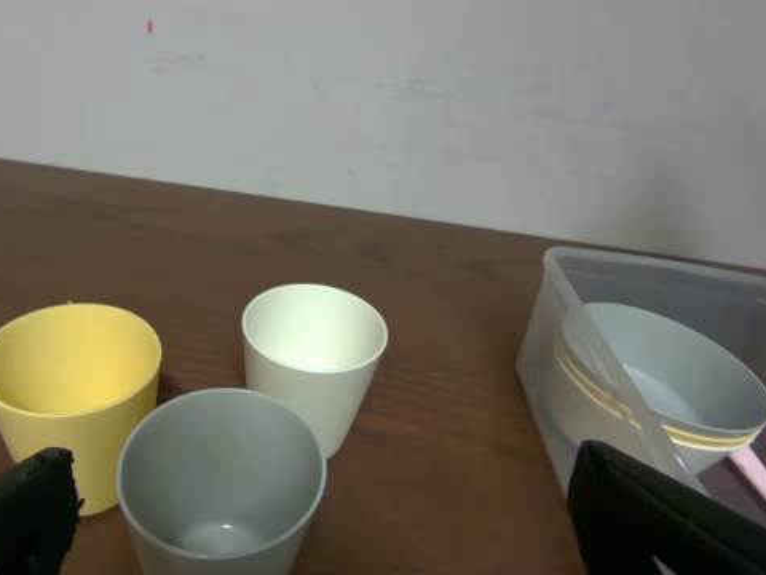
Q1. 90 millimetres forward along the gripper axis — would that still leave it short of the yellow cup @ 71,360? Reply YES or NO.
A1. YES

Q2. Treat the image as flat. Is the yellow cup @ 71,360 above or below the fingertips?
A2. above

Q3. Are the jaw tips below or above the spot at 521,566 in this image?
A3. above

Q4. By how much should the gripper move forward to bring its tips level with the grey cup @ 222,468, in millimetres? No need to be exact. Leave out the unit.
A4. 110

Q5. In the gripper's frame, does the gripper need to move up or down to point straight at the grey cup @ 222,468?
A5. down

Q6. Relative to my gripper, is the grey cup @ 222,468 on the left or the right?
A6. left

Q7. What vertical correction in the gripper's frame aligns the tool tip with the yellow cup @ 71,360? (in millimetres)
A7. down by 80

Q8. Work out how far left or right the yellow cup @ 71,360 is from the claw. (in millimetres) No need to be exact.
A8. left by 127

